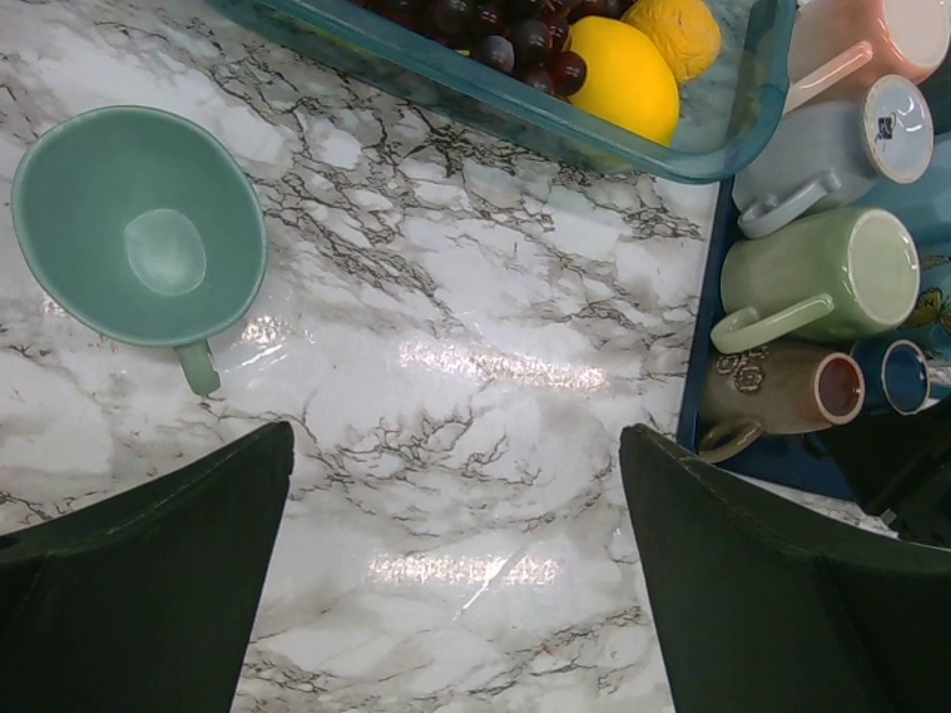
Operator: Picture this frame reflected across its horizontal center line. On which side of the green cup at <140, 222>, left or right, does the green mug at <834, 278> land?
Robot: right
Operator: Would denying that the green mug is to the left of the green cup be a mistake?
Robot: no
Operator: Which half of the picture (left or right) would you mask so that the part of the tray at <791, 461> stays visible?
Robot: left
